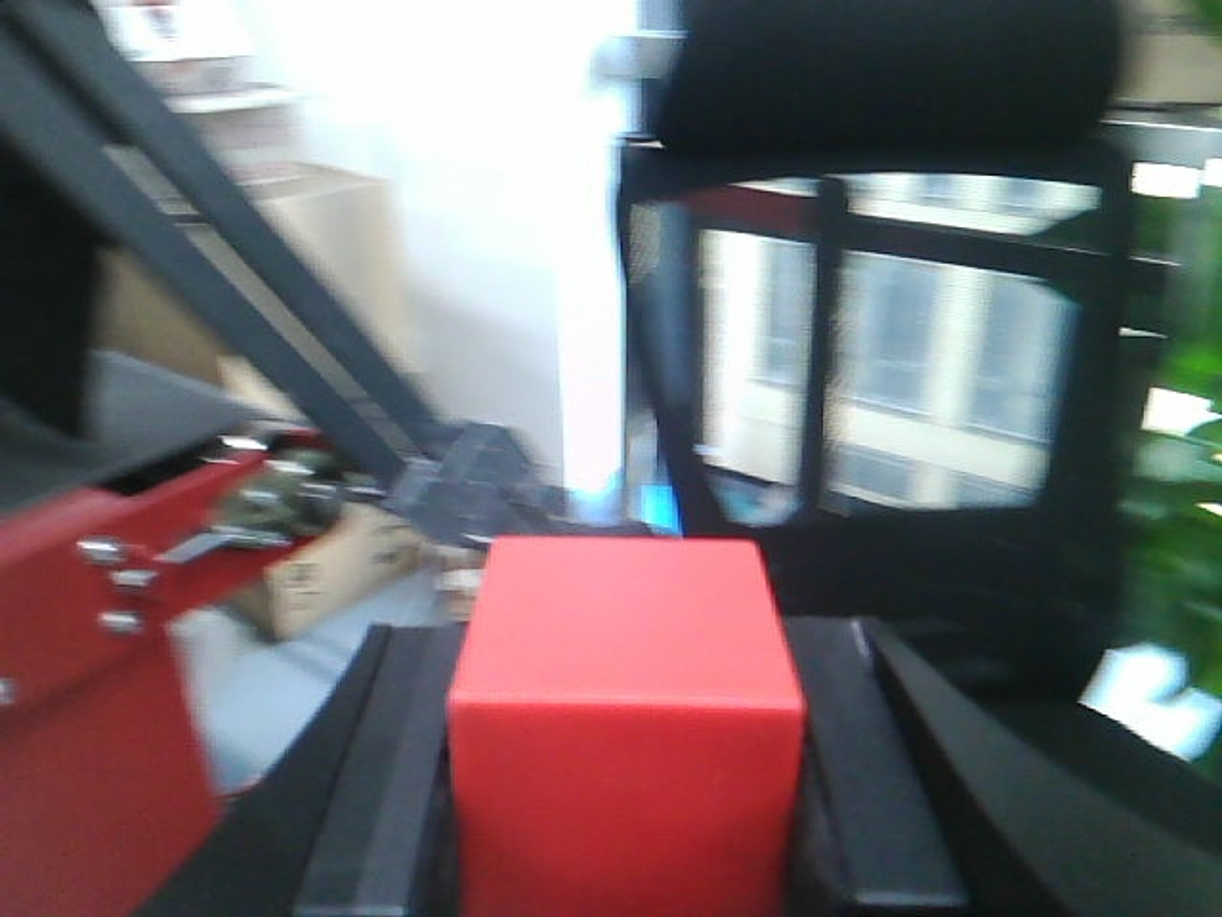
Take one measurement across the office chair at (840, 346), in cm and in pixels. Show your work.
Real size ~ 41.9 cm
Endpoints: (629, 346), (1119, 346)
Size in pixels = 1119 - 629 = 490 px
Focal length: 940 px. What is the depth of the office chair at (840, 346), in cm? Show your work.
Depth = focal length * real size / size in pixels = 940 * 41.9 / 490 = 80.4 cm
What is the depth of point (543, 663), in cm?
8.6
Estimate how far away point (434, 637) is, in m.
0.11
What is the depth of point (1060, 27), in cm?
75.8
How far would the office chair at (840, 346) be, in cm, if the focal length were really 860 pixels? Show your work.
Depth = focal length * real size / size in pixels = 860 * 41.9 / 490 = 73.5 cm
